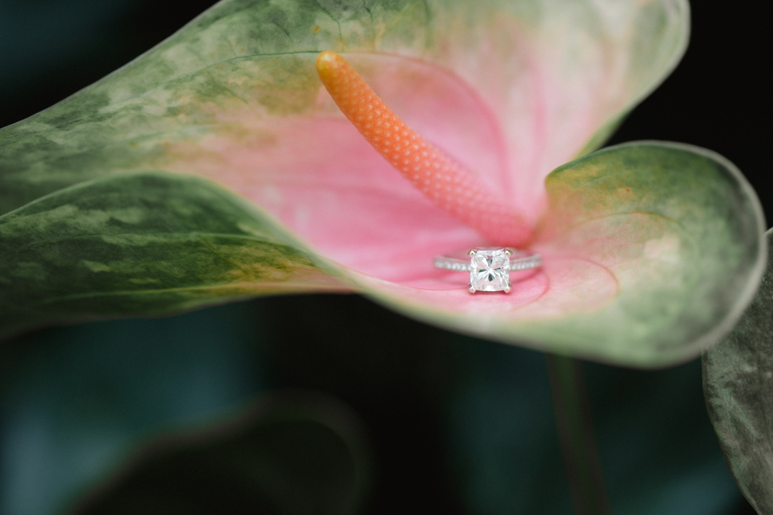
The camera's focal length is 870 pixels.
Operator: I need the actual distance from pixel <89, 234> to the orange spadix at <420, 157>, not the on-screen one.
Robot: 61 mm.
Operator: Given pixel <750, 360> and pixel <564, 117>, return the one closer to the camera.
Robot: Pixel <750, 360>.
Operator: Tell me the distance between the camera and the engagement ring at <490, 266>.
Robot: 154 mm.
Operator: Would you say pixel <89, 234> is behind the orange spadix at <420, 157>, depth-wise, from the camera's view? True or false?
Robot: False.
Operator: What is the depth value of pixel <319, 184>?
Robot: 181 mm.
